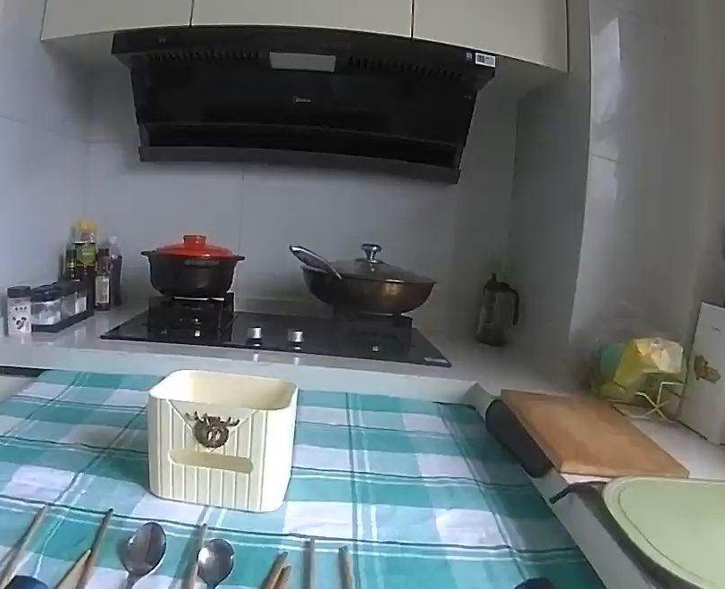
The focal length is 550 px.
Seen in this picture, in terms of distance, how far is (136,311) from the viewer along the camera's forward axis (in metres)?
1.413

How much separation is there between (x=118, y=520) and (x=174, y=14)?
43.57 inches

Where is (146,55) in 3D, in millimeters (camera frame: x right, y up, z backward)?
(-486, 604, -1174)

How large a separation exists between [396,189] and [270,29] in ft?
2.004

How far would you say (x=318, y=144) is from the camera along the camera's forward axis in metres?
1.460

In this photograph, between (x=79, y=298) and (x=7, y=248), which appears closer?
(x=7, y=248)

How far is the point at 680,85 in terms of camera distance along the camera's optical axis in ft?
3.362

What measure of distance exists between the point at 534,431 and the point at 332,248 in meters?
0.958

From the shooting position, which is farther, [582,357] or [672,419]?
[582,357]

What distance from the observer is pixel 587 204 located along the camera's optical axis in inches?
44.46

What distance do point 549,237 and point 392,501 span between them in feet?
2.953

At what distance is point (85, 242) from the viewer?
139.3 cm

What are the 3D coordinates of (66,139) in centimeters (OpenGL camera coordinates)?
(-78.8, 47.1, -133.4)

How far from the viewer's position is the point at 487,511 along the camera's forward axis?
0.641 metres

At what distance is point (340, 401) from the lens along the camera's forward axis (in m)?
1.002

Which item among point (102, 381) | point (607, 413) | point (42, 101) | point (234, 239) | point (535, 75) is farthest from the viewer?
point (234, 239)

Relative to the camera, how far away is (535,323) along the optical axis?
4.441ft

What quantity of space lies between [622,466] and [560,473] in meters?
0.093

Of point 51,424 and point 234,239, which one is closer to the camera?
point 51,424

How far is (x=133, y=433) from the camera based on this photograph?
74.8 cm

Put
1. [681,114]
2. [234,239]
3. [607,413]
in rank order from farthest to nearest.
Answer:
[234,239] > [681,114] > [607,413]

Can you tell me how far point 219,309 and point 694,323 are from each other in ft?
3.521

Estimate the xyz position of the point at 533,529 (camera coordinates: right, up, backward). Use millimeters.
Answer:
(217, -273, -605)
